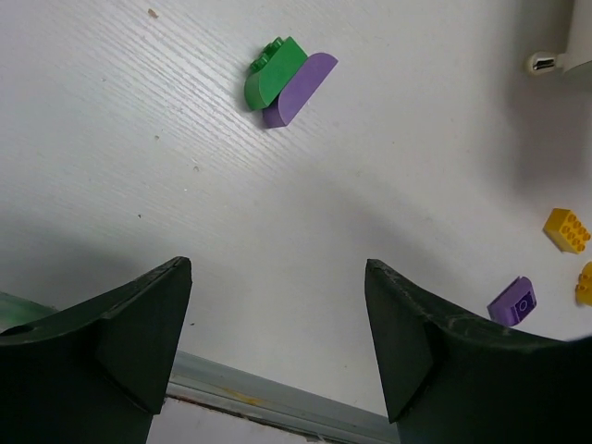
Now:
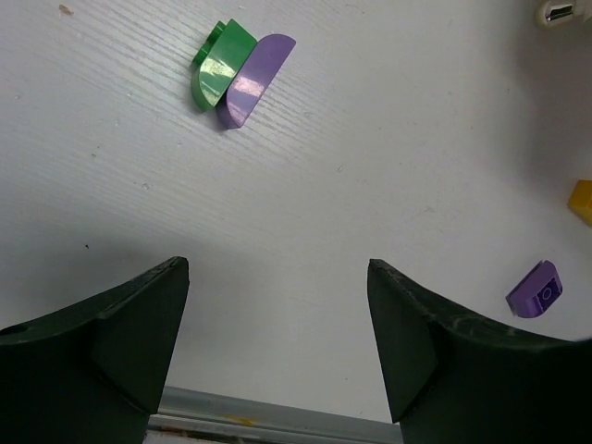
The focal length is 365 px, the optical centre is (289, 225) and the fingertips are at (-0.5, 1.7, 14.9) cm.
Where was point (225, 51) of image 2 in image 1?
[281, 62]
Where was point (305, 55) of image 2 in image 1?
[339, 74]
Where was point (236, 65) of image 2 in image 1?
[288, 74]
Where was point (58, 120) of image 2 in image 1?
[132, 103]
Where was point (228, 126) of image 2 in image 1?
[271, 125]
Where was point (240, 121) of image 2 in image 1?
[287, 121]
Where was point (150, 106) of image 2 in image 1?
[209, 101]
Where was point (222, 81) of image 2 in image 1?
[275, 87]
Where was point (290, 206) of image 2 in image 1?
[313, 202]
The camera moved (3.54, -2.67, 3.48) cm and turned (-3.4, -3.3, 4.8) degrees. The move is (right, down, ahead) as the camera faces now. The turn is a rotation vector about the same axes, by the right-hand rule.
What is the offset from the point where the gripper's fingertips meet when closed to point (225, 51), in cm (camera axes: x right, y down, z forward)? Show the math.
In image 1: (281, 62)
Lens distortion: small
Without the rotation = (281, 62) rotated by (3.4, 3.3, -4.8) degrees = (287, 36)
Disparity in x = 287 − 225 = 62 px
Pixels from centre = 287 − 289 = -2 px
Depth = (focal length × move right − pixels from centre × move ahead) ÷ disparity = (365 × 3.54 − (-2) × 3.48) ÷ 62 = (1292.1 − (-6.96)) ÷ 62 = 1299.06 ÷ 62 = 21.0 cm
Right of the camera = (x − centre x) × depth ÷ focal length = (225 − 289) × 21.0 ÷ 365 = -3.7 cm
Down from the camera = (y − centre y) × depth ÷ focal length = (51 − 225) × 21.0 ÷ 365 = -10.0 cm
Offset = (right, down, depth) − fingertips = (-3.7, -10.0, 21.0) − (-0.5, 1.7, 14.9) = (-3.2, -11.7, 6.1) cm
Between the fingers? no
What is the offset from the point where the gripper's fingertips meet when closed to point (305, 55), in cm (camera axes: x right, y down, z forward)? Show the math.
In image 1: (339, 74)
Lens distortion: small
Without the rotation = (339, 74) rotated by (3.4, 3.3, -4.8) degrees = (348, 42)
Disparity in x = 348 − 305 = 43 px
Pixels from centre = 348 − 289 = 59 px
Depth = (focal length × move right − pixels from centre × move ahead) ÷ disparity = (365 × 3.54 − 59 × 3.48) ÷ 43 = (1292.1 − 205.32) ÷ 43 = 1086.78 ÷ 43 = 25.3 cm
Right of the camera = (x − centre x) × depth ÷ focal length = (305 − 289) × 25.3 ÷ 365 = 1.1 cm
Down from the camera = (y − centre y) × depth ÷ focal length = (55 − 225) × 25.3 ÷ 365 = -11.8 cm
Offset = (right, down, depth) − fingertips = (1.1, -11.8, 25.3) − (-0.5, 1.7, 14.9) = (1.6, -13.5, 10.4) cm
Between the fingers? no
